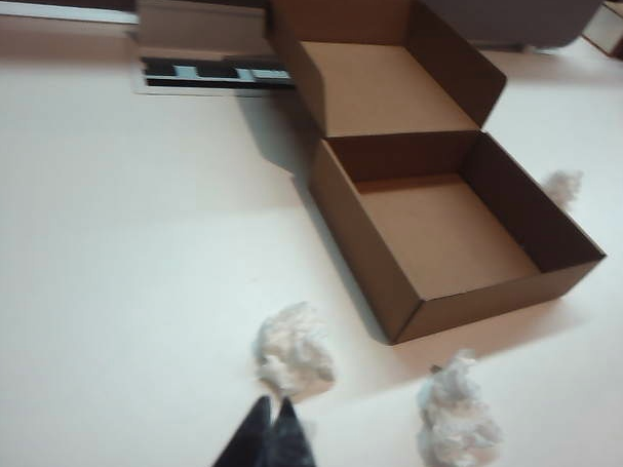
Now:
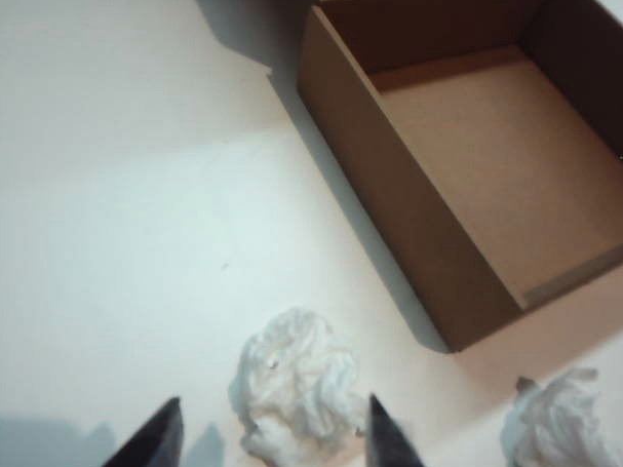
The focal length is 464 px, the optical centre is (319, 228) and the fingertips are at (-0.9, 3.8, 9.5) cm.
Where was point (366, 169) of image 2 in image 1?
[346, 232]
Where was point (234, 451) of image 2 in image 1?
[250, 377]
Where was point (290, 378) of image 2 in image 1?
[288, 334]
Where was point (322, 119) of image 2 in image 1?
[322, 205]
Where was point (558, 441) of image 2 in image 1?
[445, 387]
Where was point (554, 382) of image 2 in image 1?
[450, 360]
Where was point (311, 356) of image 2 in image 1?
[302, 323]
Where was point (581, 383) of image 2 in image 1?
[464, 358]
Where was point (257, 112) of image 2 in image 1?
[281, 198]
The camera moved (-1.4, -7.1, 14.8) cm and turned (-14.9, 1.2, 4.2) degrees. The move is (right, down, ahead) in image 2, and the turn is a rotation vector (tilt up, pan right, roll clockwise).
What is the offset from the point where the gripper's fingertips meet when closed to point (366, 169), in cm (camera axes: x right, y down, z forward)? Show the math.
Same point in image 1: (346, 232)
Lens distortion: small
Without the rotation = (346, 232) rotated by (14.9, -1.2, -4.2) degrees = (333, 107)
Shift in y = 107 - 169 = -62 px
Pixels from centre = 107 - 228 = -121 px
Depth = (focal length * move down - pixels from centre * move ahead) / shift = (464 * (-7.1) - (-121) * 14.8) / (-62) = (-3294.4 - (-1790.8)) / (-62) = -1503.6 / (-62) = 24.3 cm
Right of the camera = (x - centre x) * depth / focal length = (366 - 319) * 24.3 / 464 = 2.5 cm
Down from the camera = (y - centre y) * depth / focal length = (169 - 228) * 24.3 / 464 = -3.1 cm
Offset = (right, down, depth) - fingertips = (2.5, -3.1, 24.3) - (-0.9, 3.8, 9.5) = (3.4, -6.9, 14.8) cm
Between the fingers? no
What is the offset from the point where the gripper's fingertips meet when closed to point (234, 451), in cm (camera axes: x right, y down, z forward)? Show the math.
Same point in image 1: (250, 377)
Lens distortion: small
Without the rotation = (250, 377) rotated by (14.9, -1.2, -4.2) degrees = (250, 257)
Shift in y = 257 - 451 = -194 px
Pixels from centre = 257 - 228 = 29 px
Depth = (focal length * move down - pixels from centre * move ahead) / shift = (464 * (-7.1) - 29 * 14.8) / (-194) = (-3294.4 - 429.2) / (-194) = -3723.6 / (-194) = 19.2 cm
Right of the camera = (x - centre x) * depth / focal length = (234 - 319) * 19.2 / 464 = -3.5 cm
Down from the camera = (y - centre y) * depth / focal length = (451 - 228) * 19.2 / 464 = 9.2 cm
Offset = (right, down, depth) - fingertips = (-3.5, 9.2, 19.2) - (-0.9, 3.8, 9.5) = (-2.6, 5.4, 9.7) cm
Between the fingers? no
